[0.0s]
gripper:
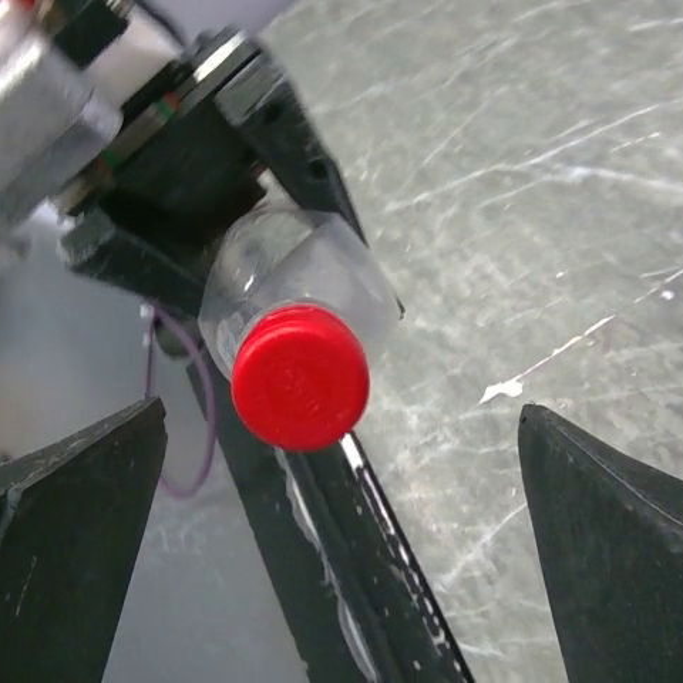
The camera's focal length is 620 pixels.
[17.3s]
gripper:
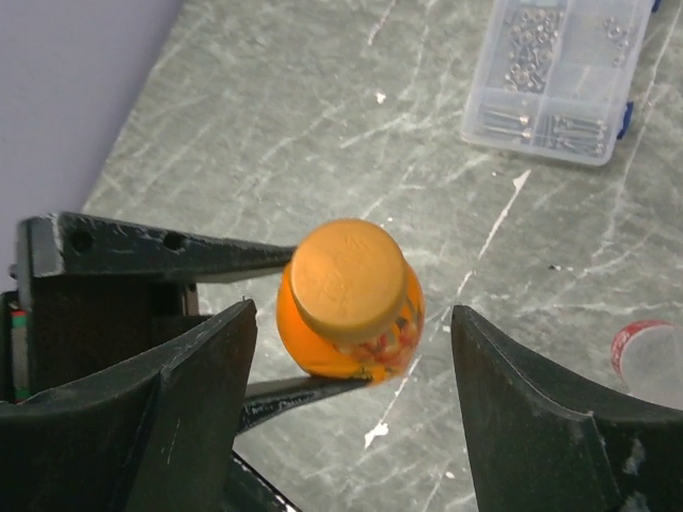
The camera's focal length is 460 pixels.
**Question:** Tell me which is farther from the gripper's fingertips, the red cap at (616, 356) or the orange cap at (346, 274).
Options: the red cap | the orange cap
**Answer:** the red cap

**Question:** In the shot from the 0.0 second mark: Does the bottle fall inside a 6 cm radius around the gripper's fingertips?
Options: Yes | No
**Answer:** Yes

